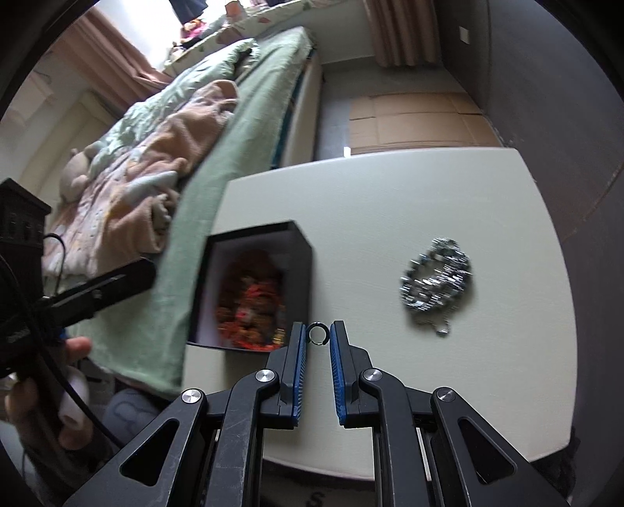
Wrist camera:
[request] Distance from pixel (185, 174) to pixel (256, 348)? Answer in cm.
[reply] 39.3 cm
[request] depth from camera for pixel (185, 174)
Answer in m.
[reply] 0.412 m
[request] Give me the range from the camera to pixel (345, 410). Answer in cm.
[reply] 6.9 cm
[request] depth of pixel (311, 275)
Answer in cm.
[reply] 25.0 cm
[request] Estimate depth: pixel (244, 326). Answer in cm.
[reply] 22.0 cm
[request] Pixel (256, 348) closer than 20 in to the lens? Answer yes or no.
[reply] yes
